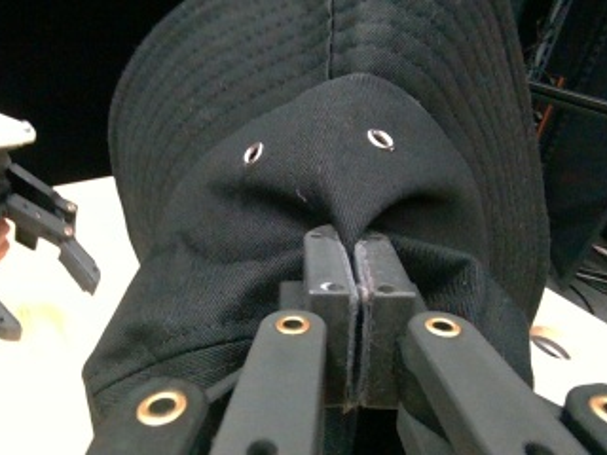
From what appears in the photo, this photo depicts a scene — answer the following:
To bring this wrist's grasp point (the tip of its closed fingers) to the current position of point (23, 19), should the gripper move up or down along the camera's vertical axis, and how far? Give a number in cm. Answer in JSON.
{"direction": "up", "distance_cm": 49.0}

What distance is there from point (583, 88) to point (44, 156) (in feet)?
6.651

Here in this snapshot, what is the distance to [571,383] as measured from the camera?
1.234 ft

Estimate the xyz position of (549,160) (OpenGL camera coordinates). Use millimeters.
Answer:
(1040, 285, -1742)

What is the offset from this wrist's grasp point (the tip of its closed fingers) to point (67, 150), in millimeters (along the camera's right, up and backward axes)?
(-673, 223, -1038)

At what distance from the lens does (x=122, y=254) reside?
0.472 metres

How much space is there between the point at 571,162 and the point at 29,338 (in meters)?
1.787

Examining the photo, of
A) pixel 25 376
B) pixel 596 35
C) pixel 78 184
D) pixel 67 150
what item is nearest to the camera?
pixel 25 376

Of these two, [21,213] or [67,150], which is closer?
[21,213]

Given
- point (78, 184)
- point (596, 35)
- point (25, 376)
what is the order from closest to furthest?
1. point (25, 376)
2. point (78, 184)
3. point (596, 35)

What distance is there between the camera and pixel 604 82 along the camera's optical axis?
1651 millimetres

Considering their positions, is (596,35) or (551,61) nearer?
(596,35)

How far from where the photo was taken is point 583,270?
1.688 m

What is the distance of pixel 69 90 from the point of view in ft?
3.533

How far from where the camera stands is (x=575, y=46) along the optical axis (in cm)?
174.1

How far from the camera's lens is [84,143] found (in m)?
1.168

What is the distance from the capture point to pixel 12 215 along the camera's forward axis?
11.63 inches

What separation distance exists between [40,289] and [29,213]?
0.509 feet

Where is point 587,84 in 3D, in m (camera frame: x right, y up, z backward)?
(1.187, 0.600, -1.720)

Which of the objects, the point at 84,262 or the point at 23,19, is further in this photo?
the point at 23,19

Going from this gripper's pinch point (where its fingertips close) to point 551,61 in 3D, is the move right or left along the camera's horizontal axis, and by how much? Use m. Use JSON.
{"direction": "right", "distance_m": 1.112}

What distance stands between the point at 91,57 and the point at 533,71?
6.009 ft

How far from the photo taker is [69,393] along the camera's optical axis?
323 millimetres

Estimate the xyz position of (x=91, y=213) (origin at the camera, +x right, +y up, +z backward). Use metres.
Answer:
(-0.278, 0.019, -0.539)

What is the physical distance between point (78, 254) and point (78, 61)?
979mm

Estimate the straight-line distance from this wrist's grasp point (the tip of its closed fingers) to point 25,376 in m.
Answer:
0.340

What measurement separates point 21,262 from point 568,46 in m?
2.134
